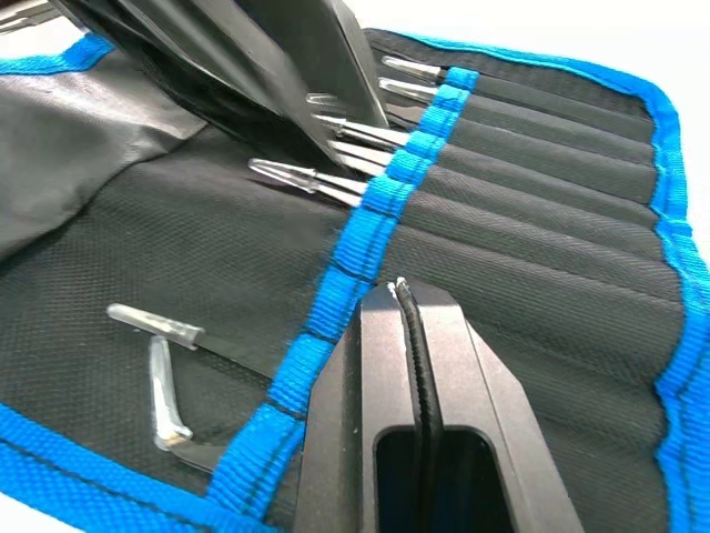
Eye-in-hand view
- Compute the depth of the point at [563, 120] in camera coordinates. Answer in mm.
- Approximately 159 millimetres.
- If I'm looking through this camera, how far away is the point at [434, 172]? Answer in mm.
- The point at [434, 172] sits about 132 millimetres away.
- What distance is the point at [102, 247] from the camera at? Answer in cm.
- 11.4 centimetres from the camera.
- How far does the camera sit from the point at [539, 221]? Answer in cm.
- Roughly 12.2 centimetres from the viewpoint.
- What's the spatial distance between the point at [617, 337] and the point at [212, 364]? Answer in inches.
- I'd say 3.5 inches.
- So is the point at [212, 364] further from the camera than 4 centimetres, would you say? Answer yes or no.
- Yes.
